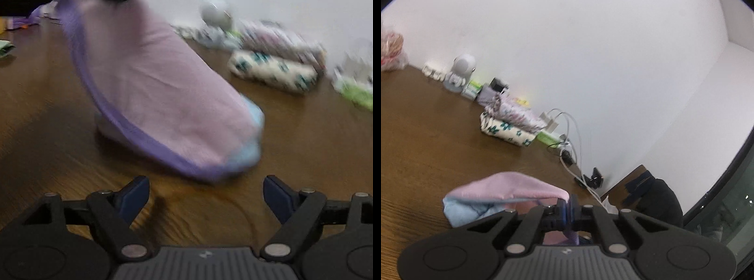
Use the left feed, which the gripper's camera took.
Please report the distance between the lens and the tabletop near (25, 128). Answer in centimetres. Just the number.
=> 21.8
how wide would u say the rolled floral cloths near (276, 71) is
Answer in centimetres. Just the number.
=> 5.3
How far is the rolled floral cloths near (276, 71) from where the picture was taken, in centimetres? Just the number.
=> 41.0
